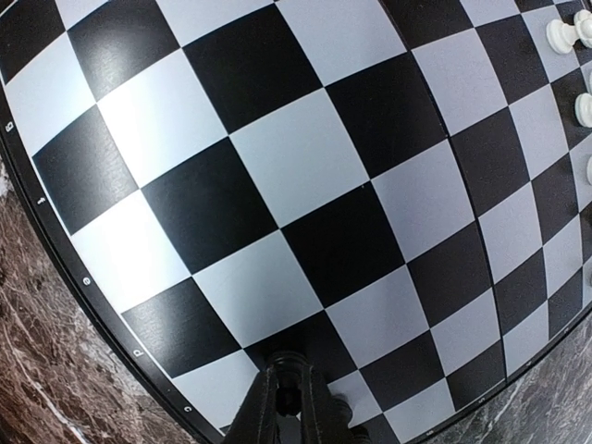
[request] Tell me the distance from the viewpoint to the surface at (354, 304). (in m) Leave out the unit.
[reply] 0.103
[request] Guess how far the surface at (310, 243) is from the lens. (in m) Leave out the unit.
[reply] 0.097
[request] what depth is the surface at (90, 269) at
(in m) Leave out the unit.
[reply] 0.092
